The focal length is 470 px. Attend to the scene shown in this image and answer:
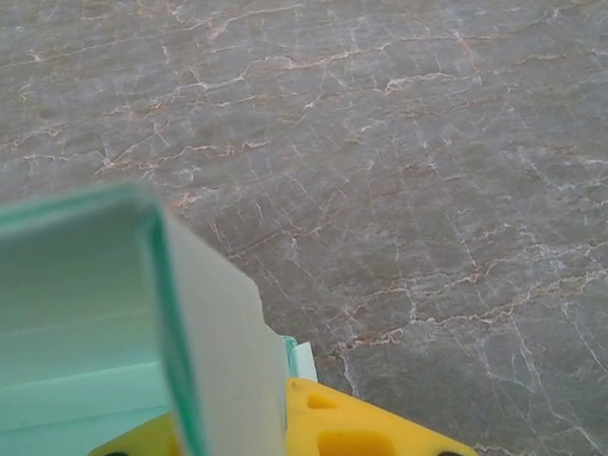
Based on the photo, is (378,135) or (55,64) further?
(55,64)

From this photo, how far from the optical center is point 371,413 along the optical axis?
0.250 ft

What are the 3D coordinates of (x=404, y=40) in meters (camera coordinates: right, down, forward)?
(0.066, -0.124, 0.310)

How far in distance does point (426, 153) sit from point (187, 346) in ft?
0.738

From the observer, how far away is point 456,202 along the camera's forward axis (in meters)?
0.231

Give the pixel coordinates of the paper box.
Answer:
[76,303]

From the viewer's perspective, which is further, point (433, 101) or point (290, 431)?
point (433, 101)

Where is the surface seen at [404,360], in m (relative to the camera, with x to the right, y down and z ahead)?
(0.040, 0.053, 0.189)

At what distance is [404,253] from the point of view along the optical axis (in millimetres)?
217

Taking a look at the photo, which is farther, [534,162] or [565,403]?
[534,162]

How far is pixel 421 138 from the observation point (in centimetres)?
25.8

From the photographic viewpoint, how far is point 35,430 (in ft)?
0.576

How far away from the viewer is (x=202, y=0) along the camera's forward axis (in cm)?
36.4

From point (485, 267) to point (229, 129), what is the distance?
15.9 centimetres

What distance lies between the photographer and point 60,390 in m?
0.142

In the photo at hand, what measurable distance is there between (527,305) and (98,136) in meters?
0.251

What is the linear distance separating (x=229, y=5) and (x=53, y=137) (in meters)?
0.167

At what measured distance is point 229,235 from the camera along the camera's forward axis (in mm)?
231
